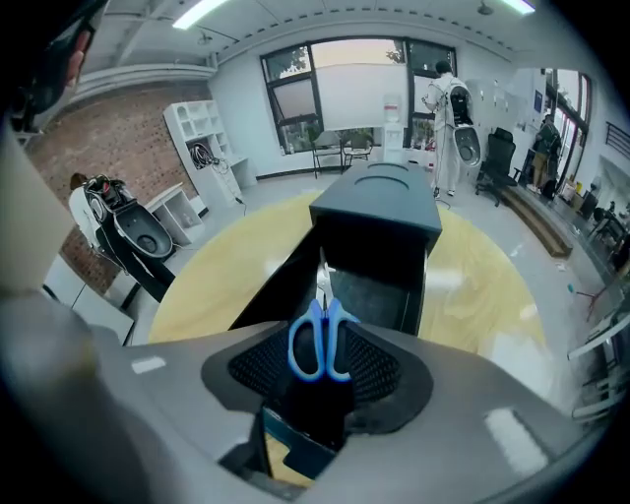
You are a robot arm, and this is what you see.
which is nearer, the surface at (414, 172) or the surface at (421, 156)
the surface at (414, 172)
Given 3800 millimetres, is the surface at (416, 157) nearer the camera than that? Answer yes or no.
yes
Can you estimate how far the surface at (416, 157) is from the surface at (421, 156)? Roughly is fine. Say it as you would aloud.
eighty-seven millimetres
Work out which of the surface at (220, 238) and the surface at (351, 179) is closer to the camera.
the surface at (351, 179)
Distance of the surface at (218, 198) from the lens? Roughly is fine. Say it as you would aloud.
two thousand fifty-four millimetres
